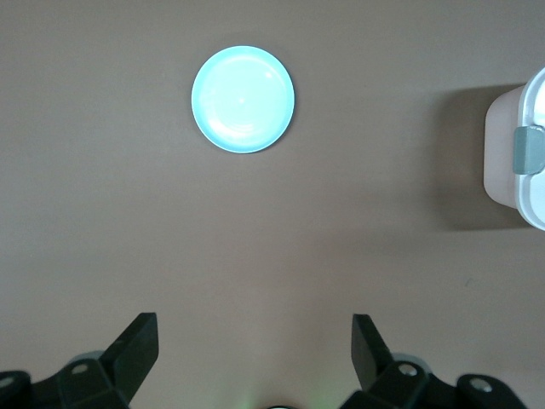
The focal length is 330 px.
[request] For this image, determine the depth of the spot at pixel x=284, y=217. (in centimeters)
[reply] 63.4
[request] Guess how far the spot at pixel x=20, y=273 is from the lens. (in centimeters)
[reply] 68.3
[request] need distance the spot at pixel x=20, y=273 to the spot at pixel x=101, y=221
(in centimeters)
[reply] 21.7
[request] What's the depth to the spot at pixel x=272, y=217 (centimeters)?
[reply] 63.5
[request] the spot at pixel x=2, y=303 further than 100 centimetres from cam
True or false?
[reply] false
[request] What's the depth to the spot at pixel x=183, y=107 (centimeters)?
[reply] 61.2
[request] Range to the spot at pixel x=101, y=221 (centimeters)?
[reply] 65.6
